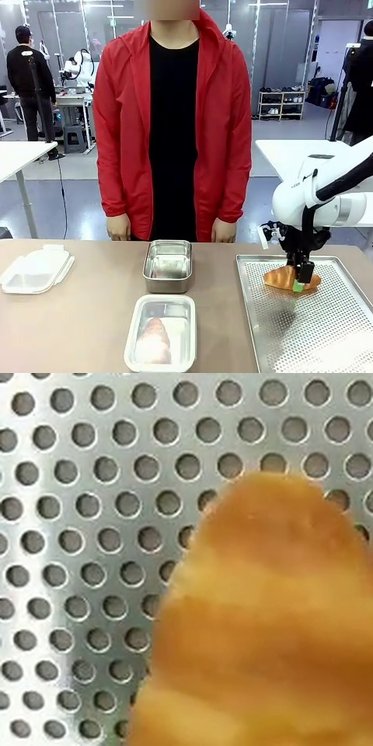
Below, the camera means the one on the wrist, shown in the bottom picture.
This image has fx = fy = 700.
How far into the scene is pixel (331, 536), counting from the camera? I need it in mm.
Estimated at 106 millimeters.
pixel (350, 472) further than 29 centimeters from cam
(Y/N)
N
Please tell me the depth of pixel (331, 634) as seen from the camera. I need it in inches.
Approximately 3.9 inches.
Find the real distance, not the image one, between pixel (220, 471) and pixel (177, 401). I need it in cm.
Estimated: 1.6 centimeters.
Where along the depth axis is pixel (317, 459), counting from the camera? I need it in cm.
Close to 13.4 centimeters.
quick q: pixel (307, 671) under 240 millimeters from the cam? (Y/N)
Y
